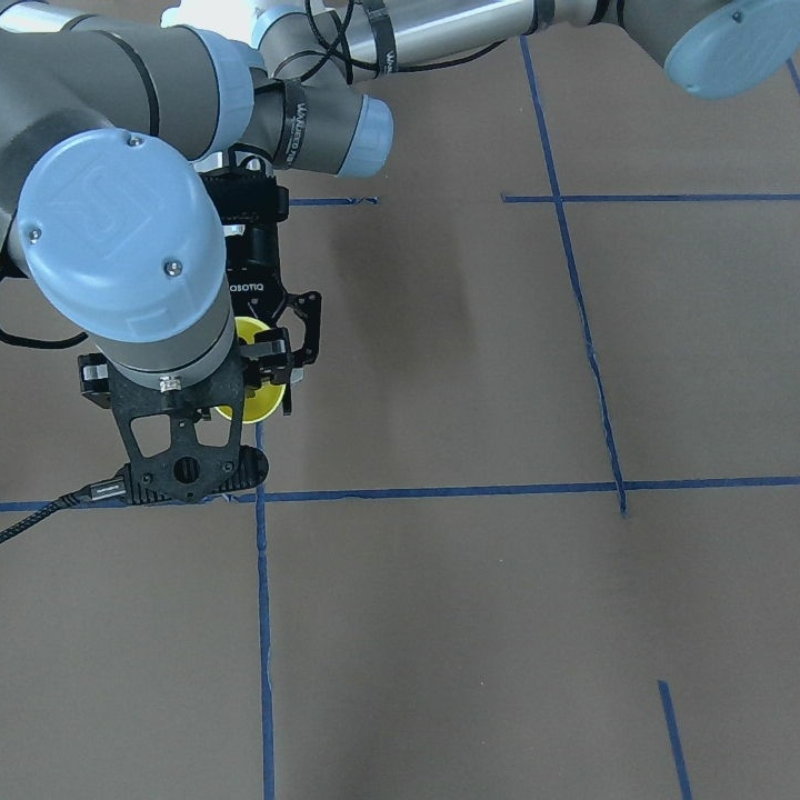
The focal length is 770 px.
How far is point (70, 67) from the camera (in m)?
0.354
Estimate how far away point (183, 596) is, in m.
0.787
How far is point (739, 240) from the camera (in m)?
1.011
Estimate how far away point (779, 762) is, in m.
0.749
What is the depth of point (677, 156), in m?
1.064
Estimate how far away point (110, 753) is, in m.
0.727
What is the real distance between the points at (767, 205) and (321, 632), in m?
0.818
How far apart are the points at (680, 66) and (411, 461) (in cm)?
47.0
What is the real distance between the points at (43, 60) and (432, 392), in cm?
62.5
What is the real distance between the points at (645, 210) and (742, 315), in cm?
18.5
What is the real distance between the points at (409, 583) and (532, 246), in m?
0.471
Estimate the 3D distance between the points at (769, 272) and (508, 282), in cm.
34.4
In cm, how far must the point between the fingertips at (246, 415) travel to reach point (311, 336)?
8.7
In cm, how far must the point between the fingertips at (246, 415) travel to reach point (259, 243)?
14.4
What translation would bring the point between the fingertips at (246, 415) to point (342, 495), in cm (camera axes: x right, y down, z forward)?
8.9, 9.0, 19.1
